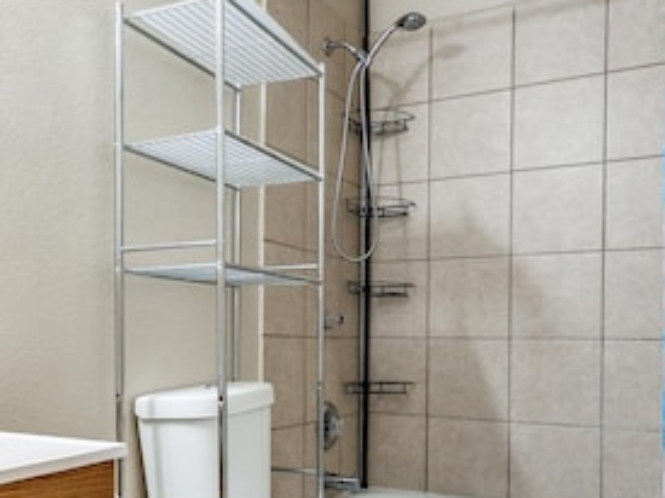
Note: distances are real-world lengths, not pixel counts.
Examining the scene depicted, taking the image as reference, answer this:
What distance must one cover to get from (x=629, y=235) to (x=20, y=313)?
2.00 metres

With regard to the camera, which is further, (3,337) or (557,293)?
(557,293)

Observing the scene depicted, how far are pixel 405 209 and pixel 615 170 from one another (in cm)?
71

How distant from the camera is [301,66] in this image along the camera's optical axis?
6.75 ft

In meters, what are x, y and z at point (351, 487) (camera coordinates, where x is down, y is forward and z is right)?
(0.84, 2.61, 0.07)

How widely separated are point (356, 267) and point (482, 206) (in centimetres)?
50

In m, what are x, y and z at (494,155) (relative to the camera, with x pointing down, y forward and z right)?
(-0.31, 2.84, 0.56)

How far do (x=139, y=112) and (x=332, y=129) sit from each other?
1.07 m

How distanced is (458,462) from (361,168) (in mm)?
1161

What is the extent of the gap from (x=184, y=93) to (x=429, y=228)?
1.22m

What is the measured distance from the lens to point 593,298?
8.73 ft

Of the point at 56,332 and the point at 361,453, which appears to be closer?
the point at 56,332

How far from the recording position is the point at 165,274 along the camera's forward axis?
1705mm

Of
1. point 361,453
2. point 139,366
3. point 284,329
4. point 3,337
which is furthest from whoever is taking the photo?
point 361,453

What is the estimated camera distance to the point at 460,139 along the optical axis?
2894mm

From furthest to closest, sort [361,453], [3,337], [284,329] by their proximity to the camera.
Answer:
[361,453], [284,329], [3,337]

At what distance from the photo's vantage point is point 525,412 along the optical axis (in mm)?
2693

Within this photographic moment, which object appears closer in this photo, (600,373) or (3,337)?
(3,337)

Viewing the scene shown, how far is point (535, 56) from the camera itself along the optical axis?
283cm

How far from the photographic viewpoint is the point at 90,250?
5.28 ft

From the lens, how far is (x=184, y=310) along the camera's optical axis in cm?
191

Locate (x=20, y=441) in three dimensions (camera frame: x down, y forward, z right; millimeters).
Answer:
(283, 1040, -461)

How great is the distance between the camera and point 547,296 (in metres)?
2.71
